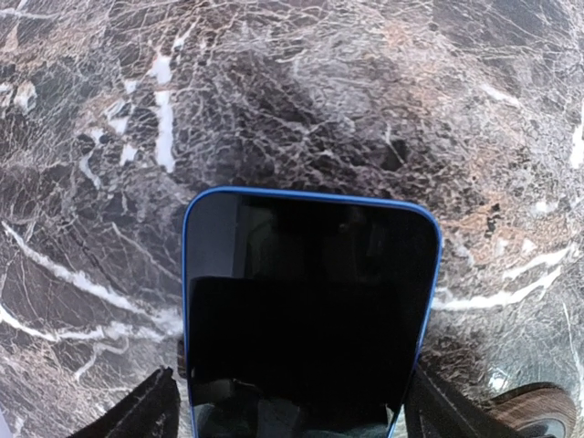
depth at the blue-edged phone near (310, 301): 84 mm
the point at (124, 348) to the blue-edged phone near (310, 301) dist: 74 mm
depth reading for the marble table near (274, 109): 87 mm
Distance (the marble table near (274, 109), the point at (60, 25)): 100 mm
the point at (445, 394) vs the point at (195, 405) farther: the point at (195, 405)
